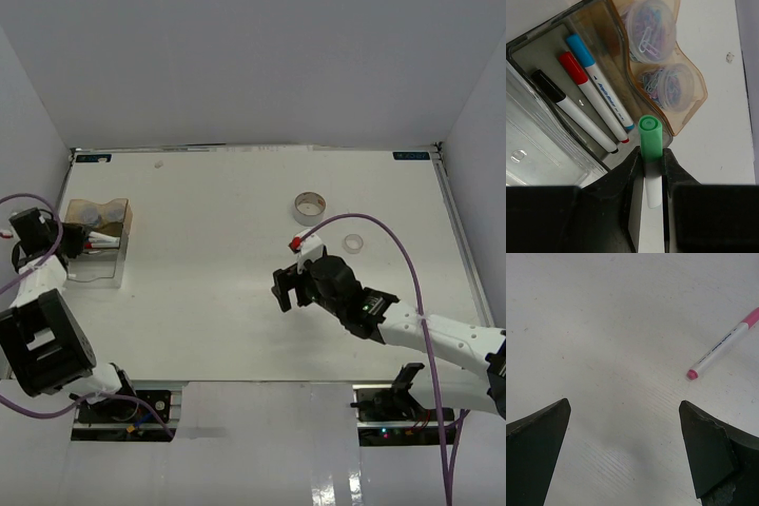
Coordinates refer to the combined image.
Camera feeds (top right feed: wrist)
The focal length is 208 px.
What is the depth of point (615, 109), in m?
0.236
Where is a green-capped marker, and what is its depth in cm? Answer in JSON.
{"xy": [651, 141], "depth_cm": 11.3}
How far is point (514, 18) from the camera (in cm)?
16.4
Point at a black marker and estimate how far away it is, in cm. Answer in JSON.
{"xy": [570, 110], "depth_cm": 20.1}
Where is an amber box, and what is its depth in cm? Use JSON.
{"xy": [698, 100], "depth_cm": 26.7}
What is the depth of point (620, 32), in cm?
16.4
